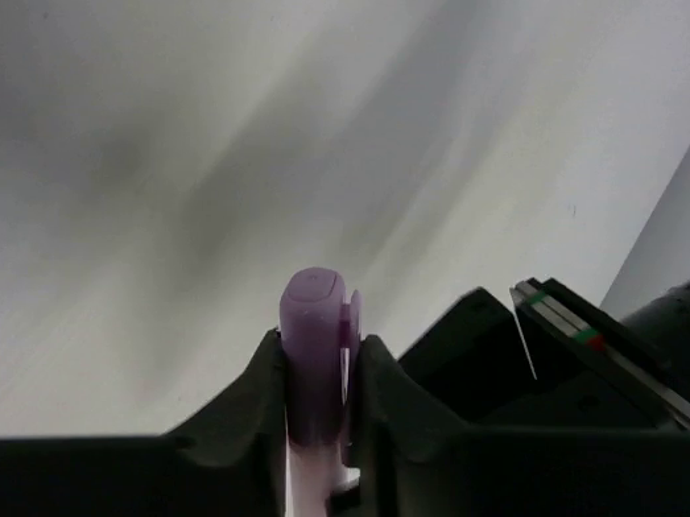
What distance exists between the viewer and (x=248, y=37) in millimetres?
213

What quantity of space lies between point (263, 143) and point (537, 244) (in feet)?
1.056

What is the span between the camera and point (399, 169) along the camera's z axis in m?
0.306

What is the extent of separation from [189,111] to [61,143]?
0.163 ft

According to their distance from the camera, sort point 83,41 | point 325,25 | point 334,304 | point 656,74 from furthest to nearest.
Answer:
point 656,74 > point 325,25 > point 83,41 > point 334,304

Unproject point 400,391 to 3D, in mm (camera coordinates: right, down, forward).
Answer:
(11, 26, 100)

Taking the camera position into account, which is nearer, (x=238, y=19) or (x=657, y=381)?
(x=657, y=381)

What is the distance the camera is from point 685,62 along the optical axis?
1.979 ft

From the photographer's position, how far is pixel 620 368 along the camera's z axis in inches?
5.56

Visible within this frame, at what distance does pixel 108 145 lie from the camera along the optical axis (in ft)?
0.615

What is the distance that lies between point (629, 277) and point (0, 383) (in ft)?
2.518

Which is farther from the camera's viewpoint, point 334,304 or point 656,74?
point 656,74

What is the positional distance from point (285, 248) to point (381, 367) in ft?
0.512

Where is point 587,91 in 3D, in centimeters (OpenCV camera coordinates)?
(20.6, -14.2, 44.7)

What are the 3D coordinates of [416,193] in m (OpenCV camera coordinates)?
(0.044, -0.040, 0.324)

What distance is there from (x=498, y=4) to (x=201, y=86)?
20.9 centimetres

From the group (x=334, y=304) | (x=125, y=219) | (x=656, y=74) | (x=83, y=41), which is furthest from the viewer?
(x=656, y=74)

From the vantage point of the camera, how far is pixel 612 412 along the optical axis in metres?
0.130

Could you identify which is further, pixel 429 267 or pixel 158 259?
pixel 429 267

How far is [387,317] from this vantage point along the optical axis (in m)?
0.344

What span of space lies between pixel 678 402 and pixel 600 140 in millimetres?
430

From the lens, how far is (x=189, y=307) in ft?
0.766

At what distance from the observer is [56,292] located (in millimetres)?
190
